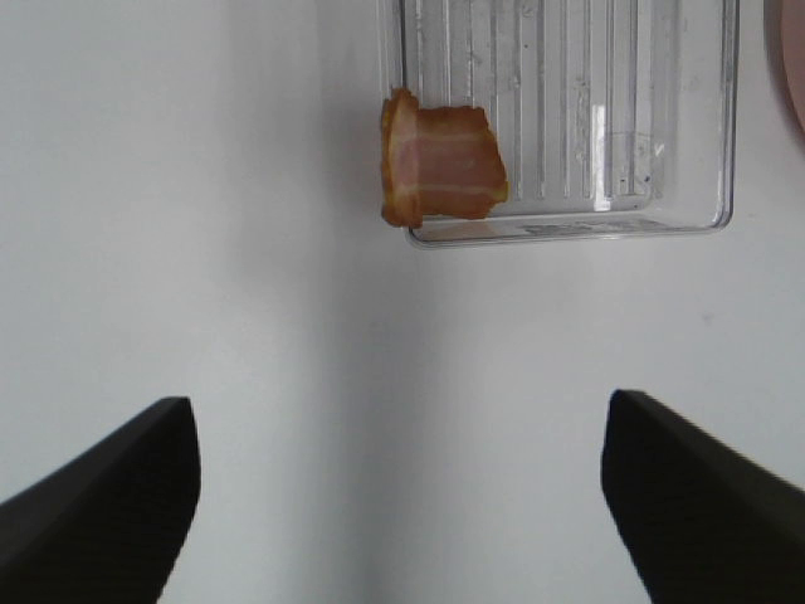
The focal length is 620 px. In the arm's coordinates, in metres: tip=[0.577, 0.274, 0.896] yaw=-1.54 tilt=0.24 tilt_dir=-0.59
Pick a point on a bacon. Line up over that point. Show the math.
Bacon: at (440, 165)
Where the gripper would land: (342, 282)
Error right in the picture: about 0.044 m
Error up in the picture: about 0.053 m
Picture right, in the arm's axes = (cos(yaw), sin(yaw)) = (cos(-1.54), sin(-1.54)) = (0.031, -1.000)
Picture up, in the arm's axes = (-sin(yaw), cos(yaw)) = (1.000, 0.031)
Move = error right * picture right + error up * picture up = 0.044 * (0.031, -1.000) + 0.053 * (1.000, 0.031) = (0.054, -0.042) m
New position = tip + move = (0.577, 0.274) + (0.054, -0.042) = (0.631, 0.232) m
Distance to move = sqrt(0.054^2 + (-0.042)^2) = 0.068 m
Lined up already (within 0.02 m)? 0.068 >= 0.02, so no
